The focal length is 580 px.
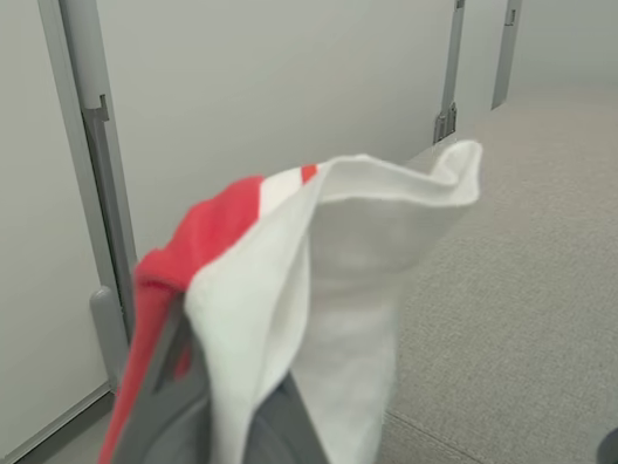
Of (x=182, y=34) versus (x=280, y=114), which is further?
(x=280, y=114)

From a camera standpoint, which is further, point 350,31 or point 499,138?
point 350,31

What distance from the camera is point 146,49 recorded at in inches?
29.22

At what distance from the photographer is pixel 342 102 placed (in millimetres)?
1185

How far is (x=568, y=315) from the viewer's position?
501mm

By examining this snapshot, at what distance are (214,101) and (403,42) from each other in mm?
609

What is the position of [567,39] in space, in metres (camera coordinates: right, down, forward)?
(0.560, -0.419, 1.339)

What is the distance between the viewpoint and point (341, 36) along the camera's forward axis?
111.2 centimetres

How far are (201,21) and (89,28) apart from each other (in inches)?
7.52

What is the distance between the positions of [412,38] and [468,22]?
0.690 feet

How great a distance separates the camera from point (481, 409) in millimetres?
431

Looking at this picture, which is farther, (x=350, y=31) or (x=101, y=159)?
(x=350, y=31)

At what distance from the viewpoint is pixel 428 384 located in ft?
1.491

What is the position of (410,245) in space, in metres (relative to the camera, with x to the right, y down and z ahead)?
(0.016, 0.002, 0.093)

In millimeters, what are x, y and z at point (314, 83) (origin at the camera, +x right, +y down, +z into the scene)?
(9, -273, 1082)

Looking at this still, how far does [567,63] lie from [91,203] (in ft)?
3.655

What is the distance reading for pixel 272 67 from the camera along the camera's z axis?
0.969 metres

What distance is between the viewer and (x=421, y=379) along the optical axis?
45.9cm

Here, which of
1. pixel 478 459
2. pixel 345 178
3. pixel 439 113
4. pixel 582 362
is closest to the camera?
pixel 345 178

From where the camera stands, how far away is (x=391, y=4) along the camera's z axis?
1.239 meters

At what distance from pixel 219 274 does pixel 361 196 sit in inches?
0.93

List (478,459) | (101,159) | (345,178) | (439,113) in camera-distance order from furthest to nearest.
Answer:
(439,113)
(101,159)
(478,459)
(345,178)

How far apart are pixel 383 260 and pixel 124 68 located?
27.79 inches
